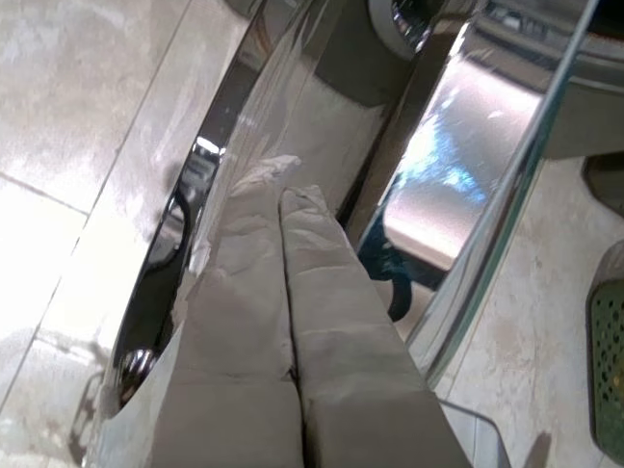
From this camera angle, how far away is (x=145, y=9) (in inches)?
35.74

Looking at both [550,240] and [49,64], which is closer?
[49,64]

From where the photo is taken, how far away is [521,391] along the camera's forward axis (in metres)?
1.129

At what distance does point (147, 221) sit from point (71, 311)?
0.175 meters

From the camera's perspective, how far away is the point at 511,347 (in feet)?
3.686

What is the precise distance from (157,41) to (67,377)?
1.703 ft

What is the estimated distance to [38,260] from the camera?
87.0 cm

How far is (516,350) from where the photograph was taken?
112.6 centimetres

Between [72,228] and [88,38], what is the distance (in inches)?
11.09

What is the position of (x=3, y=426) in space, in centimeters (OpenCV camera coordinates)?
(-44.9, 28.1, 85.8)

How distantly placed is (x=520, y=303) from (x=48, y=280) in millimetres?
778

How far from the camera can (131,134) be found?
910mm

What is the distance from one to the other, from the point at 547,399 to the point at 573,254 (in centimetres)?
25.4

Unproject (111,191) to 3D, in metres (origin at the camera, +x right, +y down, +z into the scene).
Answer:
(-0.299, -0.064, 0.902)

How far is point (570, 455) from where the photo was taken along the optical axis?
1.160 metres

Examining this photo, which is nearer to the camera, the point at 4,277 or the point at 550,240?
the point at 4,277

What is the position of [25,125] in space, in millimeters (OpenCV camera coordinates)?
(-415, -158, 859)

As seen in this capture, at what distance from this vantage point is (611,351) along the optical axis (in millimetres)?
1128

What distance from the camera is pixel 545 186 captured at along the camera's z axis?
3.733 feet

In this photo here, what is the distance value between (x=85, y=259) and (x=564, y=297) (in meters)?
0.813
